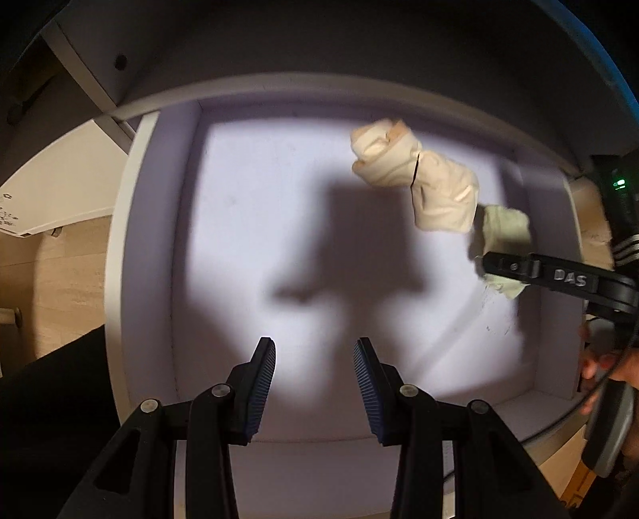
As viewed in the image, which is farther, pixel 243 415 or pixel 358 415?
pixel 358 415

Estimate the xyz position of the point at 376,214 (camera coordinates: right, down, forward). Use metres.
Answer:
(0.054, -0.057, 0.210)

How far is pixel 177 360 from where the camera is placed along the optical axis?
194 mm

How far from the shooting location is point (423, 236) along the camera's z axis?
21.5 cm

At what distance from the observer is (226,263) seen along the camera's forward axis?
0.201 m

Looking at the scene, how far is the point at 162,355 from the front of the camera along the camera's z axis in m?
0.175

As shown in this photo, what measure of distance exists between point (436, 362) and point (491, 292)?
0.325ft

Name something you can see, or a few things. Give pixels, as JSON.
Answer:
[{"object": "green roll", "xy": [503, 236]}]

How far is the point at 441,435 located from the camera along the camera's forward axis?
1.99 inches

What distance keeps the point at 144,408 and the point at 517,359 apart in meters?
0.357

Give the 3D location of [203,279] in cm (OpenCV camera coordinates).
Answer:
(-9.8, 0.1, 19.9)

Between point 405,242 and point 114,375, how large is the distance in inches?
10.24

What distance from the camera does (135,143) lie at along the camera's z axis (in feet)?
0.424

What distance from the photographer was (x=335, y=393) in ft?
0.677

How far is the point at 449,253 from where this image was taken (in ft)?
0.713

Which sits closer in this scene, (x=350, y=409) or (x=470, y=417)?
(x=470, y=417)

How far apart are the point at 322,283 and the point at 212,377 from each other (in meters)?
0.131
